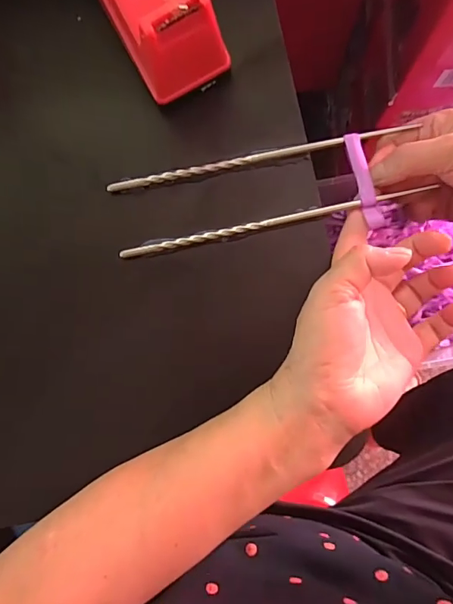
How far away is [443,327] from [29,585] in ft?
0.938

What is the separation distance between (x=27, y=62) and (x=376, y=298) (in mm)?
503

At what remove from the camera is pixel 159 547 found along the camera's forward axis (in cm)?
24.0

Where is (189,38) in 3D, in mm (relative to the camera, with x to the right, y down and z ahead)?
(-23, -164, 279)

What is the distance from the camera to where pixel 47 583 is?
0.232 m

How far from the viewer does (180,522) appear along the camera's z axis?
0.238 meters

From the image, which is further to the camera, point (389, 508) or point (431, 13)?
point (389, 508)

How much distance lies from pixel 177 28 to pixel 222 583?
384 millimetres

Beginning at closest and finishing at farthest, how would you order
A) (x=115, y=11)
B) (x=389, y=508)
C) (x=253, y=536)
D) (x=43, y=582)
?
(x=43, y=582), (x=115, y=11), (x=253, y=536), (x=389, y=508)

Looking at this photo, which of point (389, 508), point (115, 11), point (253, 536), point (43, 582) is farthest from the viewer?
point (389, 508)

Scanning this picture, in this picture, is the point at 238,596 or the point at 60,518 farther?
the point at 238,596

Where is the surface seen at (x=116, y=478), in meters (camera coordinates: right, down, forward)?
(-0.065, 0.105, 0.260)

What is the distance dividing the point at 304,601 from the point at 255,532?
7.6 cm

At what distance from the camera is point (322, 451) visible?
0.248 m

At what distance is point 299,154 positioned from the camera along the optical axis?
1.042 ft

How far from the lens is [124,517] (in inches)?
9.47

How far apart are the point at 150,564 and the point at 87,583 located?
3.4cm

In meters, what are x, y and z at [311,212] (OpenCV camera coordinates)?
(0.058, -0.061, 0.304)

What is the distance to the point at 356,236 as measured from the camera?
0.967 feet

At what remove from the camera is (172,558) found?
0.818ft

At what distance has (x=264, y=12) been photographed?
0.329m

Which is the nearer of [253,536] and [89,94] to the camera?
[253,536]

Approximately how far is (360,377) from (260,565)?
0.650 feet
